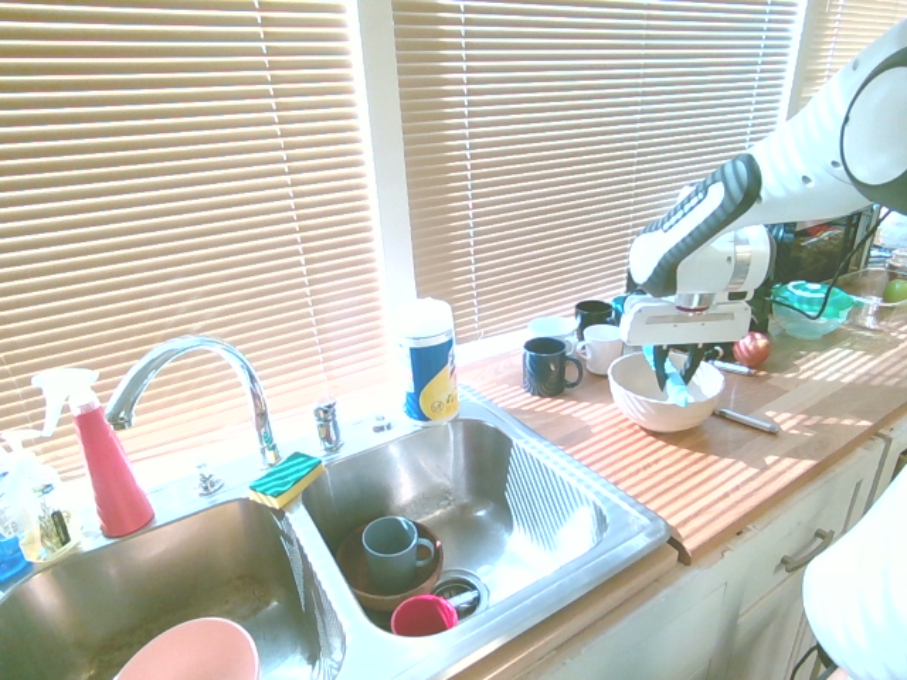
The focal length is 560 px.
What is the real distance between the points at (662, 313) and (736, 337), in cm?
13.2
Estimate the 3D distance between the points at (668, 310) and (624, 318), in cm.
6.6
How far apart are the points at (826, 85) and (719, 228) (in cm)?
15.7
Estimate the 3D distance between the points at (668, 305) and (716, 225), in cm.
28.2
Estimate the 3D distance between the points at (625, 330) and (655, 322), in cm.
4.7
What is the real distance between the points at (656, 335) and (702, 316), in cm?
7.3
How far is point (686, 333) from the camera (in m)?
0.885
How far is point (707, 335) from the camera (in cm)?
88.7
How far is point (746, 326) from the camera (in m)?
0.878
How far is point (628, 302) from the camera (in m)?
0.873
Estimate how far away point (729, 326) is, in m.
0.881
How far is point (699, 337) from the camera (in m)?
0.889
